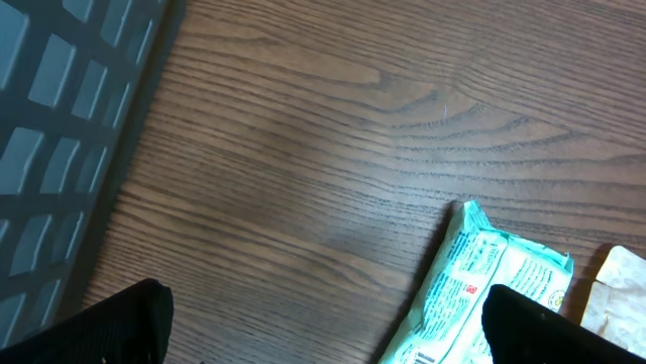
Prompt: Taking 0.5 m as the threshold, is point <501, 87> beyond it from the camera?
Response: nope

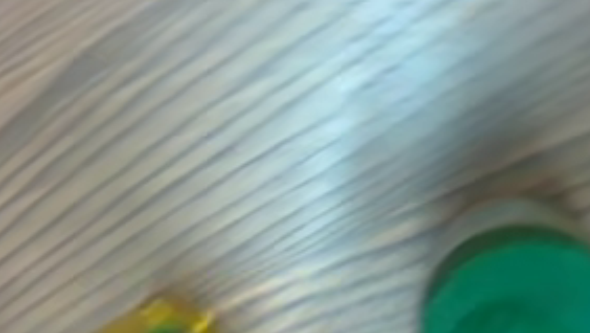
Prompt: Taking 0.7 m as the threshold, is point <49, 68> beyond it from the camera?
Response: nope

